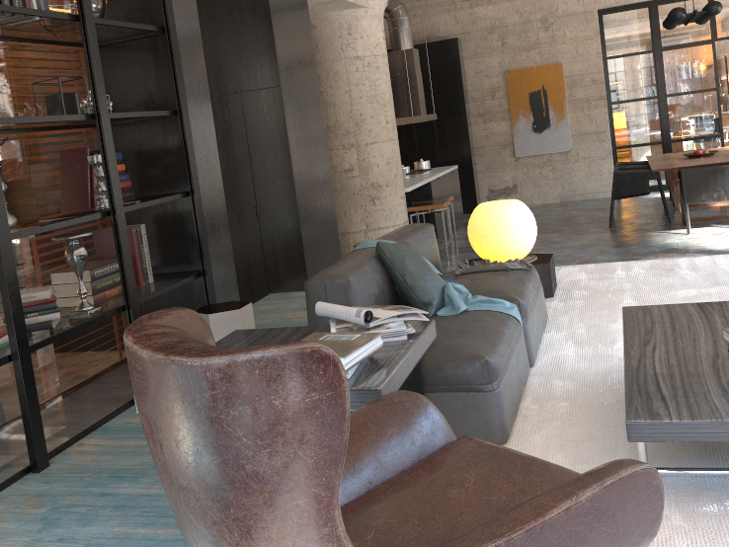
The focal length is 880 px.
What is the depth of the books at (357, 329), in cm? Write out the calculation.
Edges: (330, 326), (414, 329)
Actual span ≈ 30.0 cm
Span in the image = √((414 − 330)² + (329 − 326)²) = 84 px
Depth = focal length × actual span ÷ span in the image = 880 × 30.0 ÷ 84 = 314.3 cm
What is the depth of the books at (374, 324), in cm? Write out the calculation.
Edges: (329, 324), (401, 318)
Actual span ≈ 25.7 cm
Span in the image = √((401 − 329)² + (324 − 318)²) = 72 px
Depth = focal length × actual span ÷ span in the image = 880 × 25.7 ÷ 72 = 314.1 cm
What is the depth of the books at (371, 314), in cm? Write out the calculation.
Edges: (316, 312), (429, 319)
Actual span ≈ 41.1 cm
Span in the image = √((429 − 316)² + (319 − 312)²) = 113 px
Depth = focal length × actual span ÷ span in the image = 880 × 41.1 ÷ 113 = 320.1 cm
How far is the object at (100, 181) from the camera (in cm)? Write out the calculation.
Edges: (95, 152), (103, 209)
Actual span ≈ 31.9 cm
Span in the image = √((103 − 95)² + (209 − 152)²) = 58 px
Depth = focal length × actual span ÷ span in the image = 880 × 31.9 ÷ 58 = 484.0 cm
